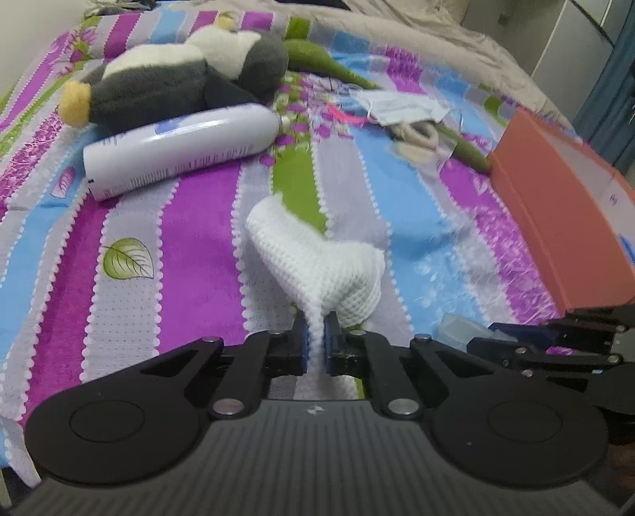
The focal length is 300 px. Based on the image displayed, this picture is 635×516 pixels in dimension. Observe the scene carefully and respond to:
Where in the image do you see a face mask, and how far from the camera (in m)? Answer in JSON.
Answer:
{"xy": [401, 105], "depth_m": 0.402}

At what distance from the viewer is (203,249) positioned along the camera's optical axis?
0.220 metres

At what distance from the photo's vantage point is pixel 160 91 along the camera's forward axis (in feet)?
0.825

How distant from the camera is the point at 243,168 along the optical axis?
12.55 inches

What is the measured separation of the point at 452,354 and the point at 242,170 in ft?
0.952

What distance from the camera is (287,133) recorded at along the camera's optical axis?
1.167 ft

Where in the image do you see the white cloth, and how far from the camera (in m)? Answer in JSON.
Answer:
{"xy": [318, 262], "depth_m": 0.169}

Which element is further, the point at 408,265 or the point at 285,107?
the point at 285,107

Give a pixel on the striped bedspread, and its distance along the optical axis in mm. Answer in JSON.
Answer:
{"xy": [191, 246], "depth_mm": 221}

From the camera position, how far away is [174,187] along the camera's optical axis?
0.891ft

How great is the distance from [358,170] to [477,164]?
204 millimetres

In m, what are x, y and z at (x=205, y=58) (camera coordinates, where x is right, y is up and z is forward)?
(-0.139, 0.240, 0.298)

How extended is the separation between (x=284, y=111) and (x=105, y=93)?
240 mm

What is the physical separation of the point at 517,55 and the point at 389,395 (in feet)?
7.884

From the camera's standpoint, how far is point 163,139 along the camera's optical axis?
24.5cm

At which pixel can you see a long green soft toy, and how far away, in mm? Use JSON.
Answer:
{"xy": [318, 60], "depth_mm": 464}

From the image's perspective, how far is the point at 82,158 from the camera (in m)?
0.264

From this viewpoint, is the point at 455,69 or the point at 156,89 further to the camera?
the point at 455,69

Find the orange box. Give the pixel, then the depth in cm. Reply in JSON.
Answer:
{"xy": [564, 222], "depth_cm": 24.3}

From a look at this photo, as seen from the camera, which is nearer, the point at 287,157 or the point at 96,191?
the point at 96,191

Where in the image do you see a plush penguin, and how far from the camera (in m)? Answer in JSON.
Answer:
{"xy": [175, 83], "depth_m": 0.263}

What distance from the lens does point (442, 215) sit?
1.010 ft

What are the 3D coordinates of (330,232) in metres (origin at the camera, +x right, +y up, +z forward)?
(0.012, 0.015, 0.264)
